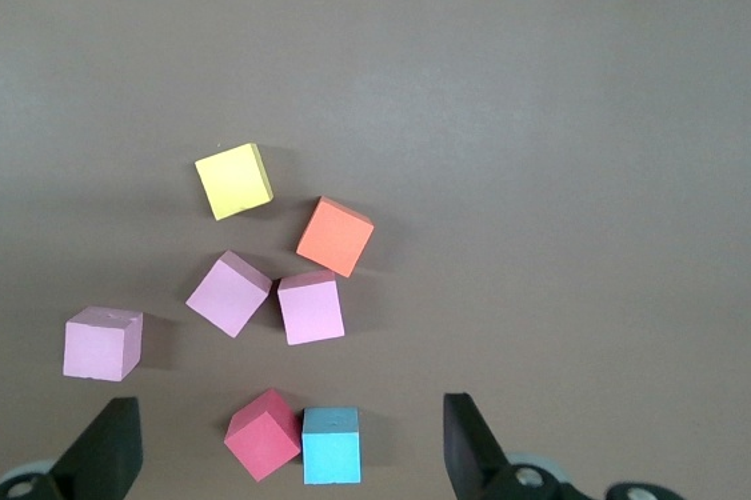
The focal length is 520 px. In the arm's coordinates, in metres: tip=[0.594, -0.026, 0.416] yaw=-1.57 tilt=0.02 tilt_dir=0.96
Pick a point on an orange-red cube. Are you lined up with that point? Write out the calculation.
Orange-red cube: at (334, 239)
Spot straight below the gripper: (319, 236)
Offset right in the image: about 0.015 m
Offset up in the image: about -0.003 m
Image right, in the arm's axes = (cos(yaw), sin(yaw)) = (cos(-1.57), sin(-1.57)) = (0.001, -1.000)
Image up, in the arm's axes = (-sin(yaw), cos(yaw)) = (1.000, 0.001)
Move = offset right * image right + offset up * image up = 0.015 * (0.001, -1.000) + (-0.003) * (1.000, 0.001) = (-0.003, -0.015) m
New position = tip + move = (0.594, -0.026) + (-0.003, -0.015) = (0.591, -0.041) m
Distance to move = sqrt((-0.003)^2 + (-0.015)^2) = 0.015 m
Lined up (within 0.02 m)? 0.015 < 0.02, so yes
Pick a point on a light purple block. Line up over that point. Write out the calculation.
Light purple block: at (234, 288)
Spot straight below the gripper: (319, 236)
Offset right in the image: about -0.088 m
Offset up in the image: about -0.053 m
Image right, in the arm's axes = (cos(yaw), sin(yaw)) = (cos(-1.57), sin(-1.57)) = (0.001, -1.000)
Image up, in the arm's axes = (-sin(yaw), cos(yaw)) = (1.000, 0.001)
Move = offset right * image right + offset up * image up = -0.088 * (0.001, -1.000) + (-0.053) * (1.000, 0.001) = (-0.053, 0.088) m
New position = tip + move = (0.594, -0.026) + (-0.053, 0.088) = (0.541, 0.062) m
Distance to move = sqrt((-0.053)^2 + 0.088^2) = 0.103 m
Lined up already (within 0.02 m)? 0.103 >= 0.02, so no
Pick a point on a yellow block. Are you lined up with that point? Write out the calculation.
Yellow block: at (234, 178)
Spot straight below the gripper: (319, 236)
Offset right in the image: about -0.084 m
Offset up in the image: about 0.060 m
Image right, in the arm's axes = (cos(yaw), sin(yaw)) = (cos(-1.57), sin(-1.57)) = (0.001, -1.000)
Image up, in the arm's axes = (-sin(yaw), cos(yaw)) = (1.000, 0.001)
Move = offset right * image right + offset up * image up = -0.084 * (0.001, -1.000) + 0.060 * (1.000, 0.001) = (0.060, 0.084) m
New position = tip + move = (0.594, -0.026) + (0.060, 0.084) = (0.654, 0.058) m
Distance to move = sqrt(0.060^2 + 0.084^2) = 0.103 m
Lined up (within 0.02 m)? 0.103 >= 0.02, so no
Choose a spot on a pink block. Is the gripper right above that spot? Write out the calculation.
Pink block: at (103, 335)
Spot straight below the gripper: (319, 236)
Offset right in the image: about -0.225 m
Offset up in the image: about -0.100 m
Image right, in the arm's axes = (cos(yaw), sin(yaw)) = (cos(-1.57), sin(-1.57)) = (0.001, -1.000)
Image up, in the arm's axes = (-sin(yaw), cos(yaw)) = (1.000, 0.001)
Move = offset right * image right + offset up * image up = -0.225 * (0.001, -1.000) + (-0.100) * (1.000, 0.001) = (-0.100, 0.225) m
New position = tip + move = (0.594, -0.026) + (-0.100, 0.225) = (0.494, 0.199) m
Distance to move = sqrt((-0.100)^2 + 0.225^2) = 0.246 m
Lined up (within 0.02 m)? 0.246 >= 0.02, so no
